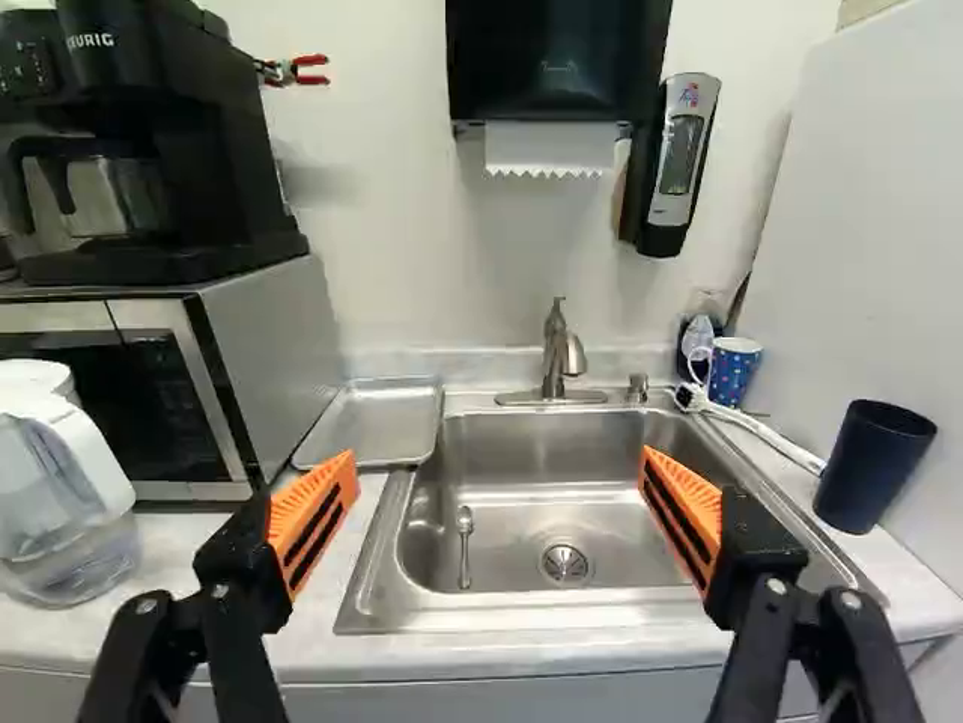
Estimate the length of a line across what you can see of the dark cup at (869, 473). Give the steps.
Physical size ≈ 18.2 cm
Edge pixels: (846, 532), (897, 406)
Apparent size = sqrt((897 - 846)^2 + (532 - 406)^2) = 136 px
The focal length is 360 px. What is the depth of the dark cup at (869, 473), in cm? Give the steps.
Distance = focal length * physical size / apparent size = 360 * 18.2 / 136 = 48.2 cm
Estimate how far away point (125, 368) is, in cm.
41.7
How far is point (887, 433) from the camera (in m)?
0.416
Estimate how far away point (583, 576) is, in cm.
66.9
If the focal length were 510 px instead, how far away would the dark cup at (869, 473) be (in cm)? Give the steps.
Distance = focal length * physical size / apparent size = 510 * 18.2 / 136 = 68.2 cm
